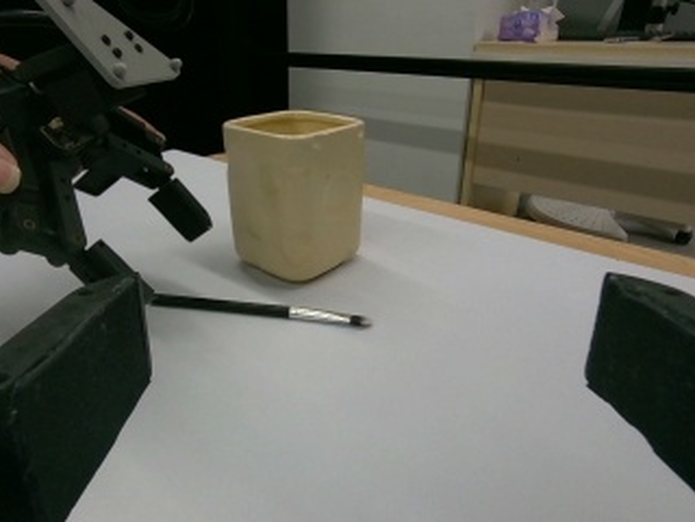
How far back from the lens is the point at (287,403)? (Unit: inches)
It's roughly 9.3 in from the lens.
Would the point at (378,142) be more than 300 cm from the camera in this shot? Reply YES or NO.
NO
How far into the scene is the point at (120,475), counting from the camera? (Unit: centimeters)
Close to 19.6 cm.
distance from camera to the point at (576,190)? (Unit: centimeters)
137.5 cm, roughly.
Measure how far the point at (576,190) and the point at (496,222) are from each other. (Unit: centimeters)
Estimated: 100.0 cm.
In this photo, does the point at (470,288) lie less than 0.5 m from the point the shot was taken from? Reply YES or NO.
YES
